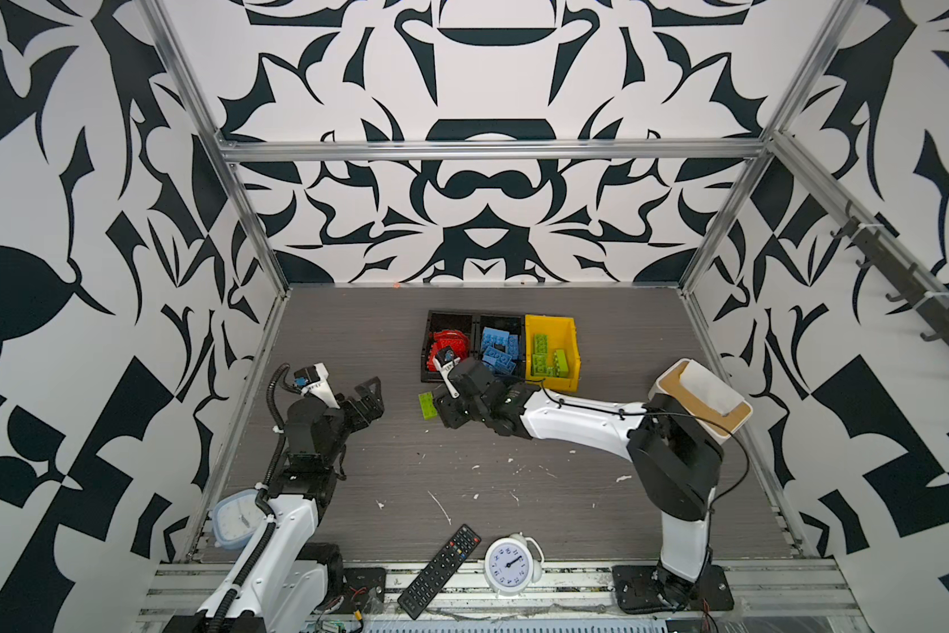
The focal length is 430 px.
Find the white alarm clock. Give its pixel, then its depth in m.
(512, 563), 0.758 m
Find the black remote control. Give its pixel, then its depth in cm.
(427, 589), 74.0 cm
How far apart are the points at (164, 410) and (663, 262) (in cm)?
125.5
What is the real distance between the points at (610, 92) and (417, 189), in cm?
47.2
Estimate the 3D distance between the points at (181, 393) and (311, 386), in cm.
32.8
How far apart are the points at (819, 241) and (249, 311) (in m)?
1.30
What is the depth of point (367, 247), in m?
1.18
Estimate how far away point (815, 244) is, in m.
0.84
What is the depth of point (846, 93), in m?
0.78
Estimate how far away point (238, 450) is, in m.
0.95
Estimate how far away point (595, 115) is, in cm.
91.9
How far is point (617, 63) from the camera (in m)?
0.84
